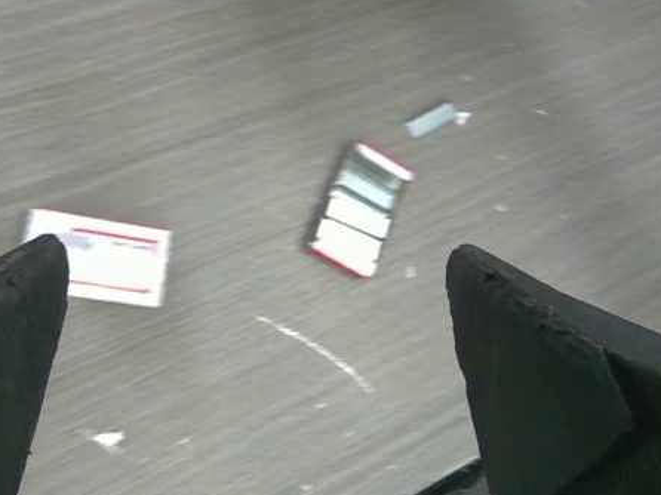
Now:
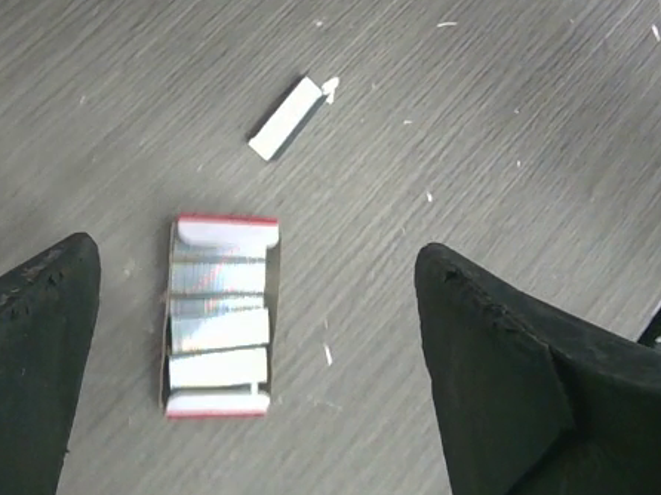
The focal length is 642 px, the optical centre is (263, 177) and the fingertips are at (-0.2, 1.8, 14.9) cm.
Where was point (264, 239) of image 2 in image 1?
[402, 175]
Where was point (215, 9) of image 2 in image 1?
[413, 45]
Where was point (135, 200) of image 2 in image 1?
[336, 125]
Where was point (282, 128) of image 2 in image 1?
[428, 124]
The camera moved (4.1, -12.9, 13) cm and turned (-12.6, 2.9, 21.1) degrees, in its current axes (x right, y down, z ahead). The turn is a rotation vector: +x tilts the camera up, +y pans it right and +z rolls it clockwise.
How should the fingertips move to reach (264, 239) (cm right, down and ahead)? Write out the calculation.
Same point in image 1: (402, 175)
Lens distortion: small
Without the rotation = (402, 175) rotated by (12.6, -2.9, -21.1) degrees = (337, -11)
Parallax in y = -11 - 239 = -250 px
Pixels from centre = -11 - 177 = -188 px
Depth = (focal length × move down - pixels from centre × move ahead) / parallax = (642 × (-12.9) - (-188) × 13) / (-250) = (-8281.8 - (-2444)) / (-250) = -5837.8 / (-250) = 23.4 cm
Right of the camera = (x - centre x) × depth / focal length = (264 - 263) × 23.4 / 642 = 0.0 cm
Down from the camera = (y - centre y) × depth / focal length = (239 - 177) × 23.4 / 642 = 2.3 cm
From the fingertips = (right, down, depth) - fingertips = (0.0, 2.3, 23.4) - (-0.2, 1.8, 14.9) = (0.2, 0.5, 8.5) cm
Between the fingers? no
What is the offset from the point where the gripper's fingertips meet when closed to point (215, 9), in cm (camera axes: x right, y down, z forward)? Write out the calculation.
Same point in image 1: (413, 45)
Lens distortion: small
Without the rotation = (413, 45) rotated by (12.6, -2.9, -21.1) degrees = (302, -151)
Parallax in y = -151 - 9 = -160 px
Pixels from centre = -151 - 177 = -328 px
Depth = (focal length × move down - pixels from centre × move ahead) / parallax = (642 × (-12.9) - (-328) × 13) / (-160) = (-8281.8 - (-4264)) / (-160) = -4017.8 / (-160) = 25.1 cm
Right of the camera = (x - centre x) × depth / focal length = (215 - 263) × 25.1 / 642 = -1.9 cm
Down from the camera = (y - centre y) × depth / focal length = (9 - 177) × 25.1 / 642 = -6.6 cm
From the fingertips = (right, down, depth) - fingertips = (-1.9, -6.6, 25.1) - (-0.2, 1.8, 14.9) = (-1.7, -8.4, 10.2) cm
Between the fingers? no
